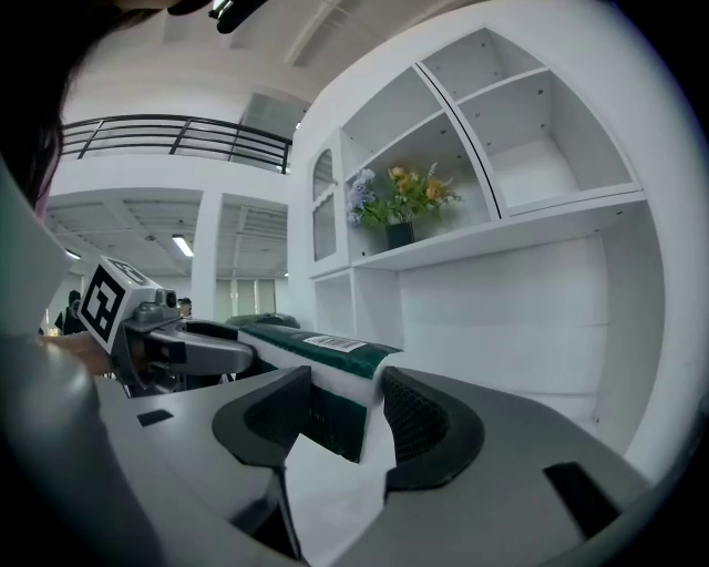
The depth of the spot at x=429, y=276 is 569 mm.
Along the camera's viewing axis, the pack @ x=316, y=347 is 112 mm out.
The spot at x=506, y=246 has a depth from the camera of 335 mm.
